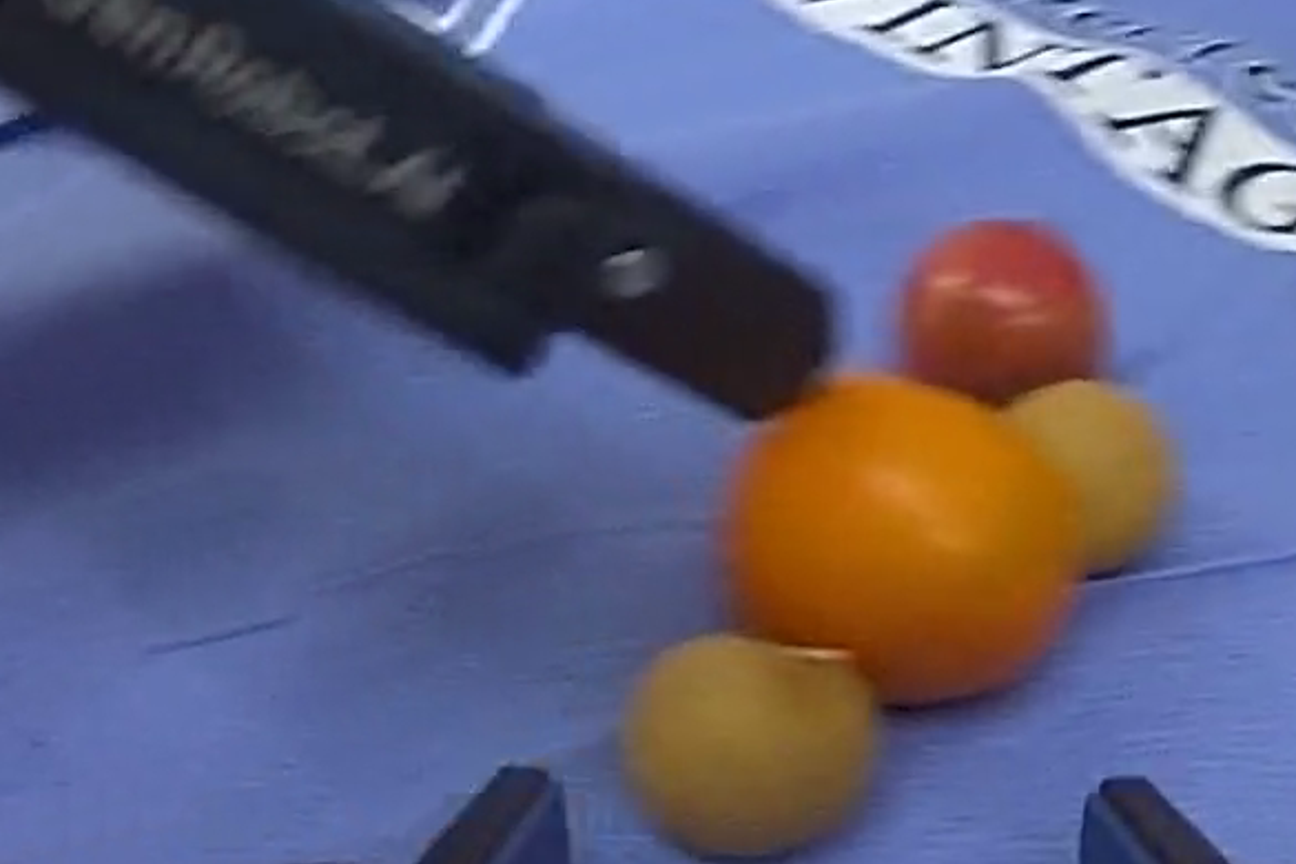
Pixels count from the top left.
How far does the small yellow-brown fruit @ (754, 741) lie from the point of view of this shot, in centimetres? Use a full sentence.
The range from the camera to the small yellow-brown fruit @ (754, 741) is 16.8 cm.
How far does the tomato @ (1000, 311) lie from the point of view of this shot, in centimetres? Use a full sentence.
The range from the camera to the tomato @ (1000, 311) is 23.9 cm.
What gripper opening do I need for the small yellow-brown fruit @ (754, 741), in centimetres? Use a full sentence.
The breadth of the small yellow-brown fruit @ (754, 741) is about 2.7 cm.
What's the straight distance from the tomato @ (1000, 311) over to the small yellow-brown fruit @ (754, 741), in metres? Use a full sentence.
A straight line from the tomato @ (1000, 311) to the small yellow-brown fruit @ (754, 741) would be 0.093 m long.
